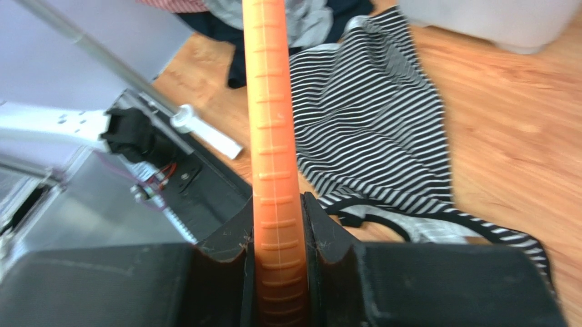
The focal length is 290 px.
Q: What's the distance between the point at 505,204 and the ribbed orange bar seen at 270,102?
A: About 404 mm
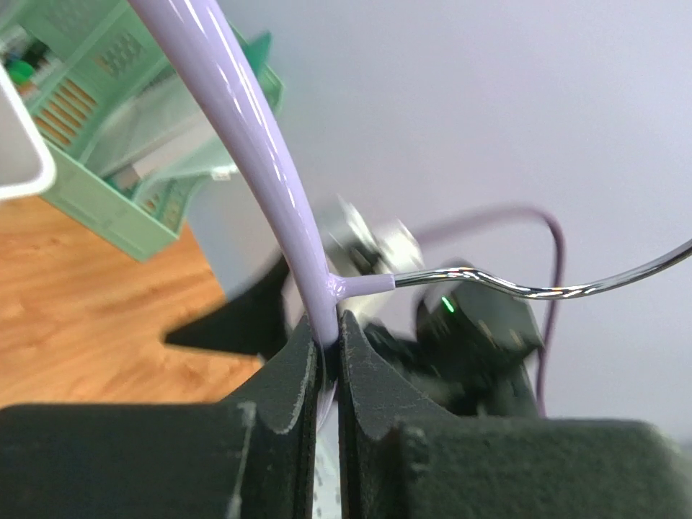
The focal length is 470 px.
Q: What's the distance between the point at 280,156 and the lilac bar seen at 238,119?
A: About 11 mm
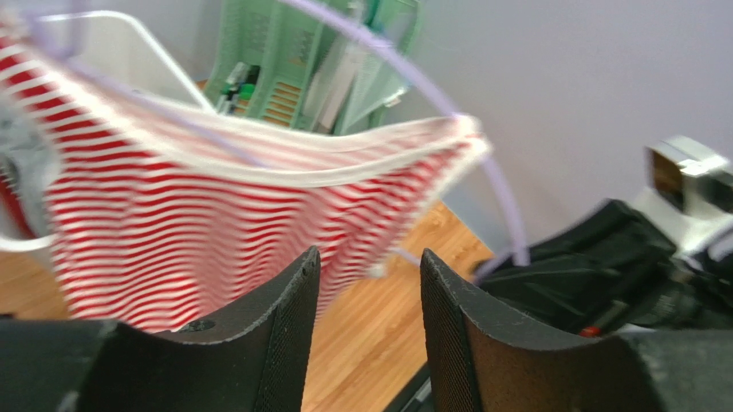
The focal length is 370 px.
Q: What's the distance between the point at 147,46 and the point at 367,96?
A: About 361 mm
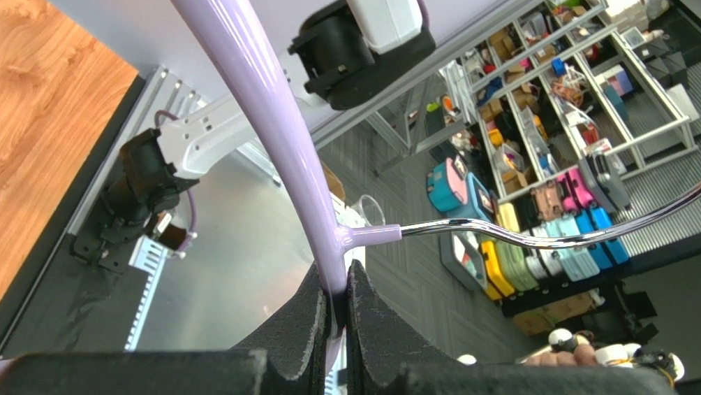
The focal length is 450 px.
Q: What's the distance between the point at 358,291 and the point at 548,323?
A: About 4542 mm
